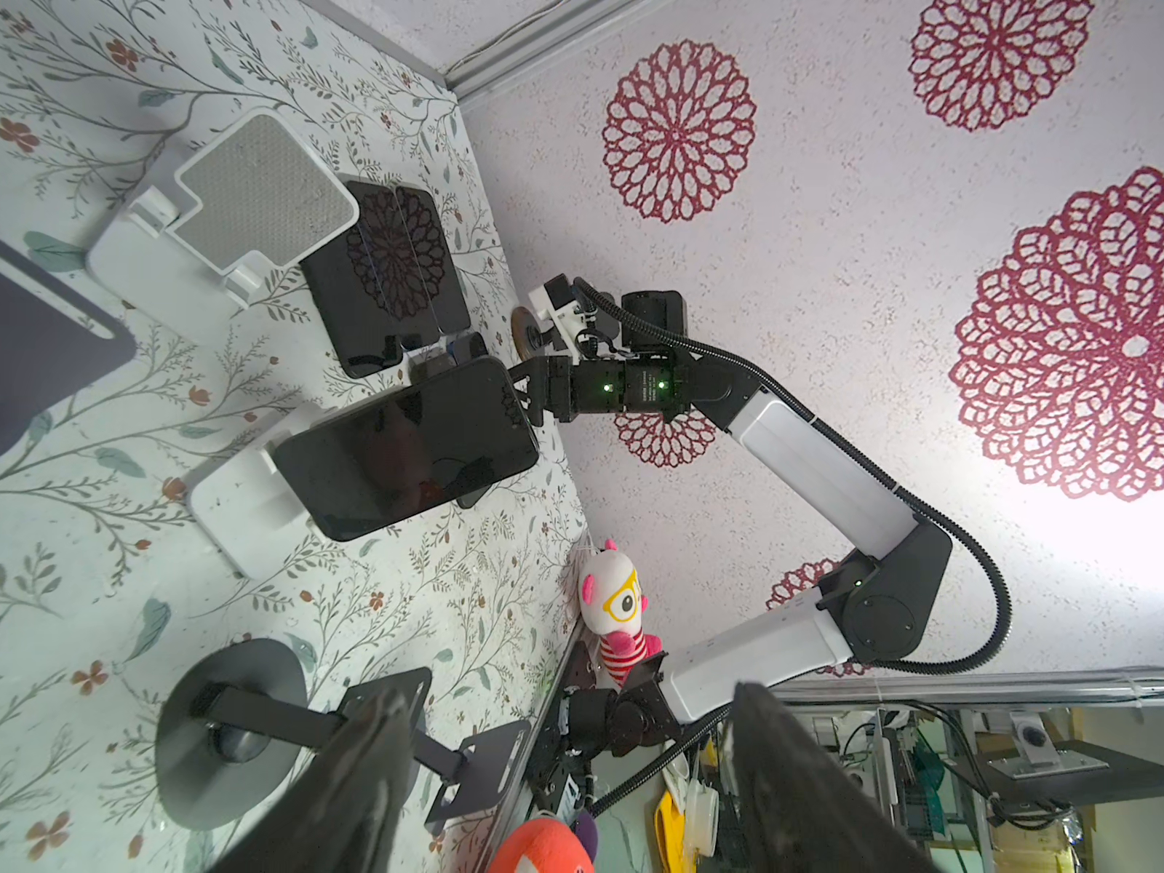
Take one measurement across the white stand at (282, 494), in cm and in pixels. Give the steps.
Real size ~ 7.0 cm
Edges: (245, 446), (312, 534)
Size in pixels = sqrt((312 - 245)**2 + (534 - 446)**2) = 111 px
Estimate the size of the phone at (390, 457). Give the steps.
Real size ~ 14.4 cm
Edges: (297, 495), (520, 406)
Size in pixels = sqrt((520 - 297)**2 + (495 - 406)**2) = 240 px
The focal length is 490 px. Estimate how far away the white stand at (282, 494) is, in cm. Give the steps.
Distance from the camera = focal length * real size / size in pixels = 490 * 7.0 / 111 = 30.9 cm
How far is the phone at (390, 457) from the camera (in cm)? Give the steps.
Distance from the camera = focal length * real size / size in pixels = 490 * 14.4 / 240 = 29.4 cm
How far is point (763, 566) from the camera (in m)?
0.819
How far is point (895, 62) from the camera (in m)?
0.592
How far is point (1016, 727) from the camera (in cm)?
74.2
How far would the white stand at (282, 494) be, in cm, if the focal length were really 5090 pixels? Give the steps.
Distance from the camera = focal length * real size / size in pixels = 5090 * 7.0 / 111 = 321.0 cm
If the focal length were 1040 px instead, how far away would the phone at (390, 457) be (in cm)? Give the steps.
Distance from the camera = focal length * real size / size in pixels = 1040 * 14.4 / 240 = 62.4 cm
